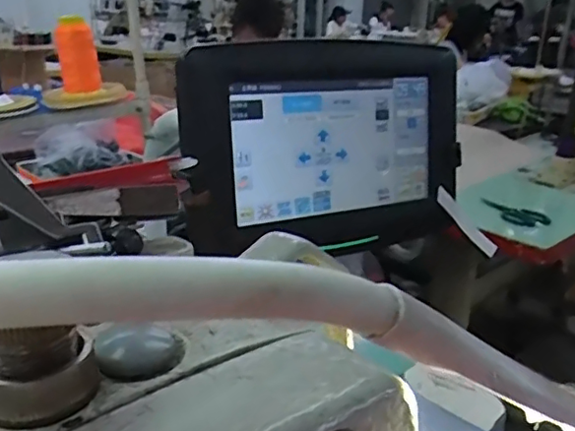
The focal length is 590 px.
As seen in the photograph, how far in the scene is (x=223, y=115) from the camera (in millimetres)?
344

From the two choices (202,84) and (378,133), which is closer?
(202,84)

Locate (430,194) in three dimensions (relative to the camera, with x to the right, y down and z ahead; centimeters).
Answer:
(10.3, -1.5, 42.9)

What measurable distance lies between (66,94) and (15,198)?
825 millimetres

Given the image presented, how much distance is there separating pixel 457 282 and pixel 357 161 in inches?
45.68

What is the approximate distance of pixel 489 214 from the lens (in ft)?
4.270

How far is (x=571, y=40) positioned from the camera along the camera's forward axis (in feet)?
6.802

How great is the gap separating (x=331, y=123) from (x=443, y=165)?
93mm

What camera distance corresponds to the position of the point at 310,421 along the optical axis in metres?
0.092

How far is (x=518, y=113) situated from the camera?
6.835ft

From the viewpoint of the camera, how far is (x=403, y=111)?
408mm

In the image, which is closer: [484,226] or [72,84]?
[72,84]

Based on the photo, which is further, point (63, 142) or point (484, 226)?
point (484, 226)

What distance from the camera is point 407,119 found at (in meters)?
0.411

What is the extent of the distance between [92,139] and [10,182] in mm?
1172

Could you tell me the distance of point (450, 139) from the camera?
0.416m

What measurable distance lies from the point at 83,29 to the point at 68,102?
0.350ft

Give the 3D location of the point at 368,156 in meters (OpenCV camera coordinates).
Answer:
(0.055, -0.040, 0.402)

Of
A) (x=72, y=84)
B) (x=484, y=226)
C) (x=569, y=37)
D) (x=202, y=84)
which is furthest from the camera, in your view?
(x=569, y=37)

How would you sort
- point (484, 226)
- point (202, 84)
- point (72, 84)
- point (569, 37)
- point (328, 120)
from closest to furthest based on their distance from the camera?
point (202, 84), point (328, 120), point (72, 84), point (484, 226), point (569, 37)

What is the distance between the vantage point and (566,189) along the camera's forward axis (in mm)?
1529

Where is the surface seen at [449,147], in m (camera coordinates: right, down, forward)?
(0.113, -0.048, 0.415)

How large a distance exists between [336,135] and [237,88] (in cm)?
7.4
